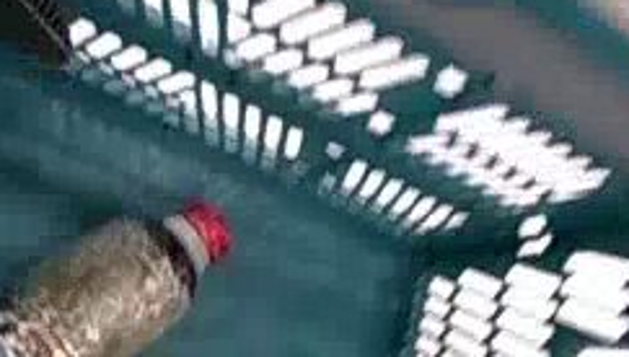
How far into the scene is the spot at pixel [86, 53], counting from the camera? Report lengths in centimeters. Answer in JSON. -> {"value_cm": 29.9}
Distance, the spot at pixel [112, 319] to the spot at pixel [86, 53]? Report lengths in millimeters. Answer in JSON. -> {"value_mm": 141}
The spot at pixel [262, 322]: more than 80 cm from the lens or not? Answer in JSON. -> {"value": false}
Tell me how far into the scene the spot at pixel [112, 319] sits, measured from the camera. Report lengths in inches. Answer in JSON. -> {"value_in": 10.6}
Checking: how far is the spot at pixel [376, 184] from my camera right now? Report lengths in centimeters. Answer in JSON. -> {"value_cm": 34.0}
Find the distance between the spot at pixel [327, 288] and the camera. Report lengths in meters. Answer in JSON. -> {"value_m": 0.374}
